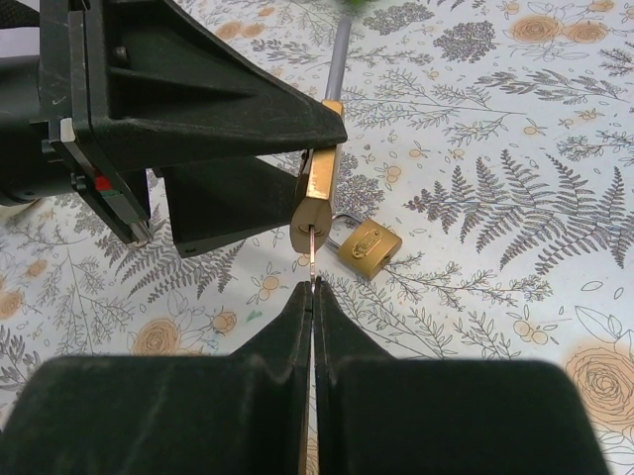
**Question:** closer one? the spot at 552,127 / the spot at 187,84
**Answer:** spot at 187,84

**Question:** Let me check the distance from the spot at 554,150 to the spot at 203,246. I need it in centimetres.
**Answer:** 25.7

**Question:** Tell me which of the spot at 462,101 and the spot at 554,150 sits nearer to the lens.
**Answer:** spot at 554,150

**Question:** Estimate the distance between the camera and the spot at 203,246. I need it in centimetres.
**Answer:** 19.8

**Question:** Find the real distance, not the image one, between the spot at 109,268 and the spot at 552,127. I need it in centimetres.
**Answer:** 38.4

**Question:** How far does the camera sit from the spot at 360,111? I need it in centimetres.
**Answer:** 35.9

**Question:** At what distance from the camera does the spot at 109,268 appear? I need it in centimetres.
**Answer:** 34.3

